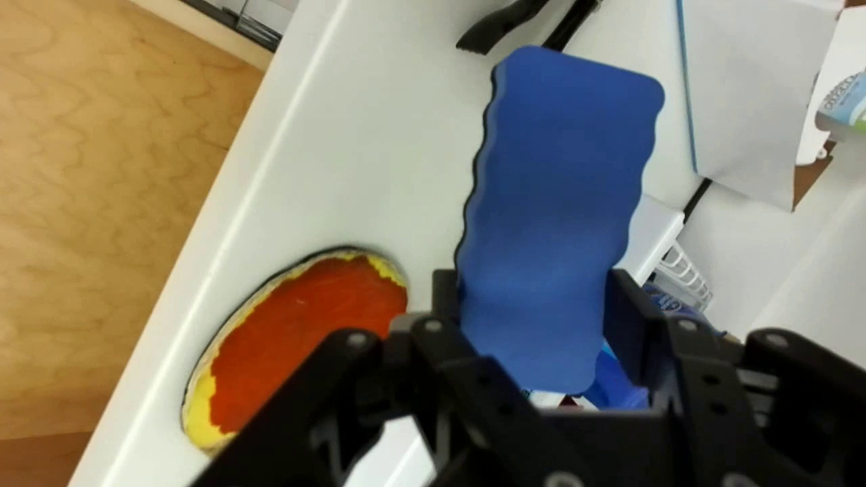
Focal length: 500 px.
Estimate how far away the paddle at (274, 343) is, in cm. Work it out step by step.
Real size ≈ 15.6 cm
Endpoints: (181, 409), (391, 262)
Apparent size = √((391 - 181)² + (409 - 262)²) = 256 px
Depth = focal length × real size / apparent size = 500 × 15.6 / 256 = 30.5 cm
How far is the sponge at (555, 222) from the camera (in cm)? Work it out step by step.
Real size ≈ 5.3 cm
Endpoints: (467, 202), (627, 239)
Apparent size = √((627 - 467)² + (239 - 202)²) = 164 px
Depth = focal length × real size / apparent size = 500 × 5.3 / 164 = 16.2 cm
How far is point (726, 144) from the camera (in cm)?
56.5
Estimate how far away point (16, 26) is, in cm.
29.3
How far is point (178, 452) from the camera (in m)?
0.318
